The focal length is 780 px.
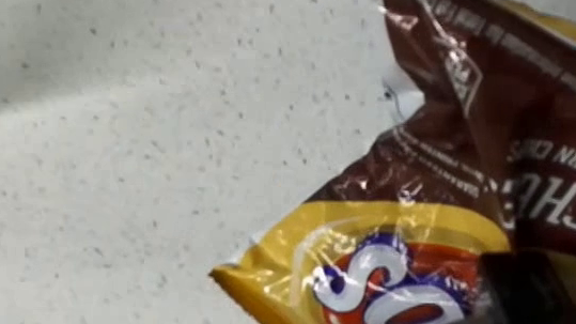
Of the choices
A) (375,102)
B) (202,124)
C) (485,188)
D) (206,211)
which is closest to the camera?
(485,188)

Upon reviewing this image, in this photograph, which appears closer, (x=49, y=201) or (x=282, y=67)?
(x=282, y=67)

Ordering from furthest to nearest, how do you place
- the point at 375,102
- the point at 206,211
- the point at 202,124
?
the point at 206,211 > the point at 202,124 > the point at 375,102

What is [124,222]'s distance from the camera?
364mm

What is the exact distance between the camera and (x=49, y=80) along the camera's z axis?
33.4cm

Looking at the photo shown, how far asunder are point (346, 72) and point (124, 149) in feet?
0.344

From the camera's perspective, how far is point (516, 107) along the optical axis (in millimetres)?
151

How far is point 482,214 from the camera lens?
15.7cm

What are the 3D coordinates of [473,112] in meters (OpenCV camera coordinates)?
(0.037, -0.010, 0.152)

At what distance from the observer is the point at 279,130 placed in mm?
321

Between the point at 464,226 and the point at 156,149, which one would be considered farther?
the point at 156,149

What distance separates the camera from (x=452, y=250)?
16.1cm

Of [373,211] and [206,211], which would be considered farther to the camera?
[206,211]

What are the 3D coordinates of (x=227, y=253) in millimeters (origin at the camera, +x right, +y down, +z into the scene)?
(-27, 42, 361)

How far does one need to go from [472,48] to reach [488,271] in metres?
0.044

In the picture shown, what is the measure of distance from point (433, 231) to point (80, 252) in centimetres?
25.4

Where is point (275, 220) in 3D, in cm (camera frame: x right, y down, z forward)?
(-0.5, 2.6, 34.5)

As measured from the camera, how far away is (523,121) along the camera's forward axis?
5.96 inches

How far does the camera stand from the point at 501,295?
0.131 m

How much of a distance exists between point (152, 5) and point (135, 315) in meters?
0.163

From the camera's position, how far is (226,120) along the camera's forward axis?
0.325 meters

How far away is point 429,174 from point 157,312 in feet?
0.843

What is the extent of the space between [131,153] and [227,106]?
0.051 metres
